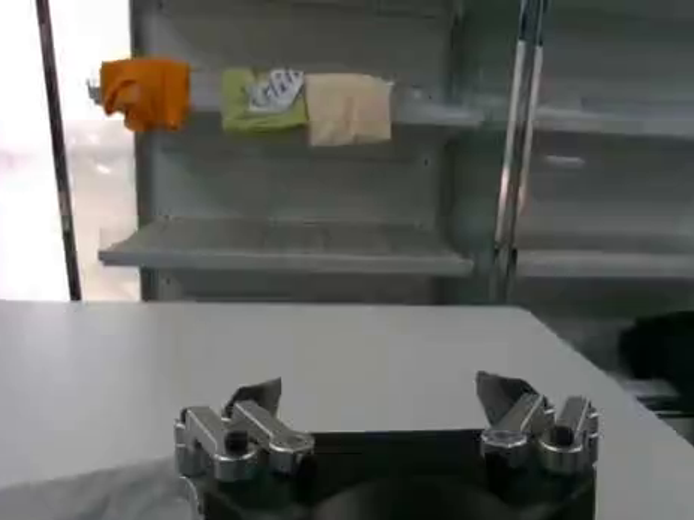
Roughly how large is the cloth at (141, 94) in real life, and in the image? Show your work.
Real span ≈ 18.5 cm
Edges: (102, 94), (189, 94)
Span in the image = 189 - 102 = 87 px
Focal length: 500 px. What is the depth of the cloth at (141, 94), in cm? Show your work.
Depth = focal length · real span / span in the image = 500 · 18.5 / 87 = 106.3 cm
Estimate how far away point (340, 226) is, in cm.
154.6
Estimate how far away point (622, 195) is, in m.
1.629
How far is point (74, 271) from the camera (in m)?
1.068
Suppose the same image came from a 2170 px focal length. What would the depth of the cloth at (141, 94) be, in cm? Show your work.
Depth = focal length · real span / span in the image = 2170 · 18.5 / 87 = 461.4 cm
